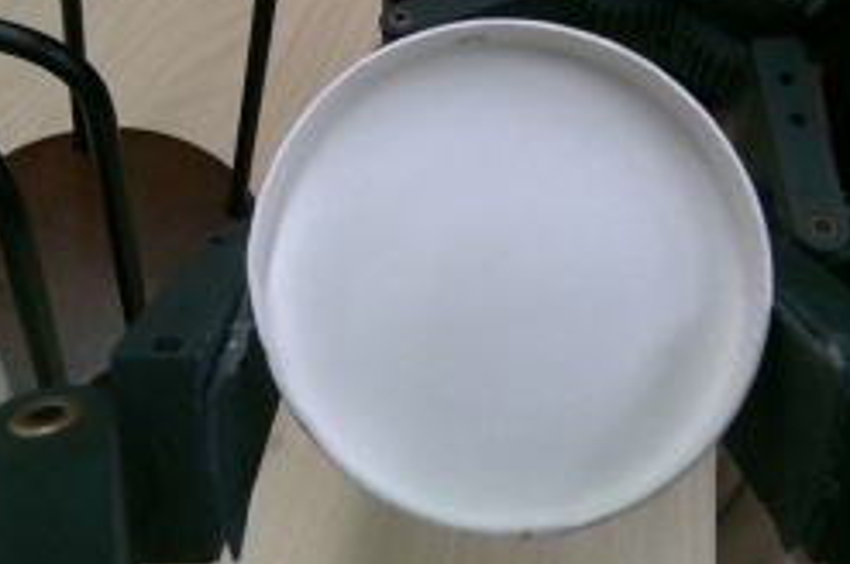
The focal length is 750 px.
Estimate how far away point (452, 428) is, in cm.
7.8
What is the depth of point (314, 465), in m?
0.234
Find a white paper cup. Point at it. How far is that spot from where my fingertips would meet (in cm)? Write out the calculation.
Where the fingertips would meet: at (481, 266), depth ≈ 11.2 cm
White paper cup: at (511, 266), depth ≈ 8.1 cm
Forward = object depth - fingertip depth = 8.1 - 11.2 = -3.1 cm
Right of the fingertips ≈ 0.0 cm
Down from the fingertips ≈ -0.2 cm
Distance = √(forward² + right² + down²) = √((-3.1)² + 0.0² + (-0.2)²) = 3.1 cm
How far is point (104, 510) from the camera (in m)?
0.056
